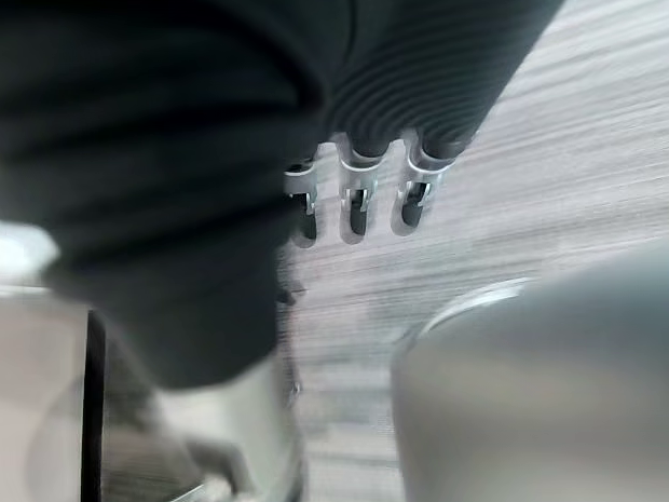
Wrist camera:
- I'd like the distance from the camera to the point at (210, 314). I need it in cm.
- Roughly 6.1 centimetres.
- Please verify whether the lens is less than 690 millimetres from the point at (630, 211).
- Yes.
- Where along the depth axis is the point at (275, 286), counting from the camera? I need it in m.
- Maybe 0.068 metres.
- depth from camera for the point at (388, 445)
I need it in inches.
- Maybe 20.6 inches.
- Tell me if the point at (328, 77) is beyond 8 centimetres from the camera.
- No.
